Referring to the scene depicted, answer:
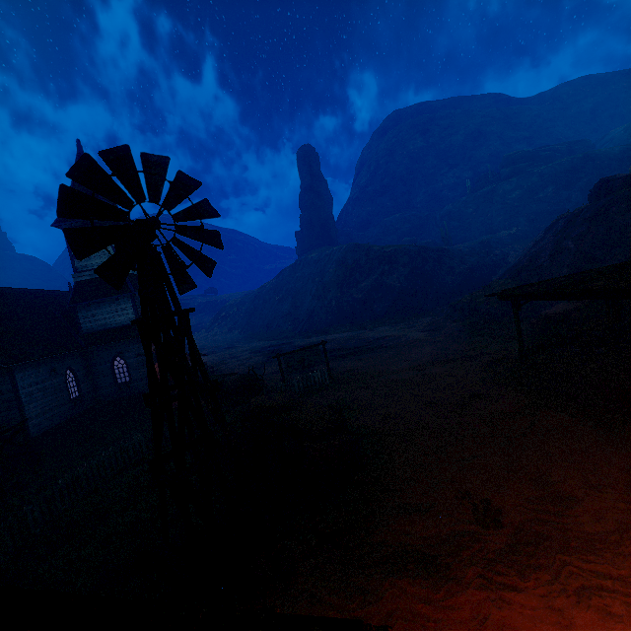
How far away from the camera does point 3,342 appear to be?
54.4 ft

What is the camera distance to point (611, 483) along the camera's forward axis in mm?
6535

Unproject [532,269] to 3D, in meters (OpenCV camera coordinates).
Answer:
(18.87, -3.98, 27.39)

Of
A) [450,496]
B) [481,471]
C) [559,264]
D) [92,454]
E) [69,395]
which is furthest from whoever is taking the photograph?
[559,264]

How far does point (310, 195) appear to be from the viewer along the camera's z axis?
261 ft

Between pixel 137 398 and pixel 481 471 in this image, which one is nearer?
pixel 481 471

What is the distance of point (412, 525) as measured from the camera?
21.6ft

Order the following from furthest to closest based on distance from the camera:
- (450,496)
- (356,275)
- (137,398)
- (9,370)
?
1. (356,275)
2. (137,398)
3. (9,370)
4. (450,496)

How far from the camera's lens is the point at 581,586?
187 inches

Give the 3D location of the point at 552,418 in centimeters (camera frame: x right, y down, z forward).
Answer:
(713, 310, 949)

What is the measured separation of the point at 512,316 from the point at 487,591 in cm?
2365

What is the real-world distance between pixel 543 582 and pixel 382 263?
43201 millimetres

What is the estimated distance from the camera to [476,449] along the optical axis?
8.77 metres

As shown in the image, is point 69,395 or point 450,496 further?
point 69,395

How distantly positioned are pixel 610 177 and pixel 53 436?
47.1m

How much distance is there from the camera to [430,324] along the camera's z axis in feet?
99.7

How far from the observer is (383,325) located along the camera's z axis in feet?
122

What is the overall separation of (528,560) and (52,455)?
19754 mm

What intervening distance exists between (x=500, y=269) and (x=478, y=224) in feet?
80.7

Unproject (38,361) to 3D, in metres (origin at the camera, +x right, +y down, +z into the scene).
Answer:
(-15.60, 2.59, 17.80)

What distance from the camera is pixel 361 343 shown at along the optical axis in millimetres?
28828

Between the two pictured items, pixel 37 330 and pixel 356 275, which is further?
pixel 356 275

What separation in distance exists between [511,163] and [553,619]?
3240 inches
